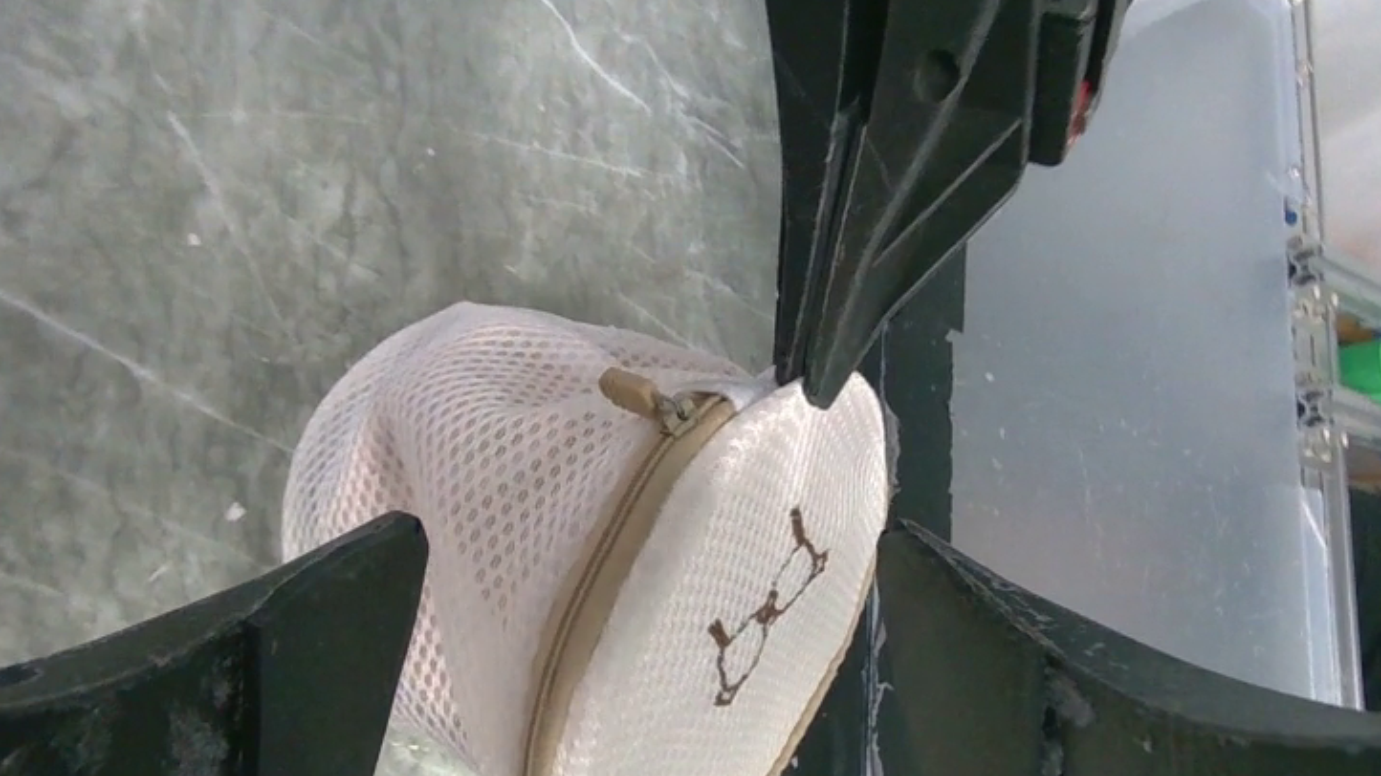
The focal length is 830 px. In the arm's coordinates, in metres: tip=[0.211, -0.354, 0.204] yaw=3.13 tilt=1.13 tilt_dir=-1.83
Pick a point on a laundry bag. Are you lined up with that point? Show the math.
Laundry bag: pixel (645, 501)
Spot straight below the gripper: (590, 535)
Offset right in the image ~ 0.010 m
Offset up in the image ~ 0.007 m
Image right, in the arm's axes = (cos(yaw), sin(yaw)) = (cos(3.13), sin(3.13)) = (-1.000, 0.012)
Image up, in the arm's axes = (-sin(yaw), cos(yaw)) = (-0.012, -1.000)
Move = offset right * image right + offset up * image up = 0.010 * (-1.000, 0.012) + 0.007 * (-0.012, -1.000) = (-0.010, -0.007) m
New position = tip + move = (0.211, -0.354) + (-0.010, -0.007) = (0.201, -0.361) m
Length of the move = sqrt((-0.010)**2 + (-0.007)**2) = 0.012 m
Lined up (within 0.02 m)? 0.012 < 0.02, so yes
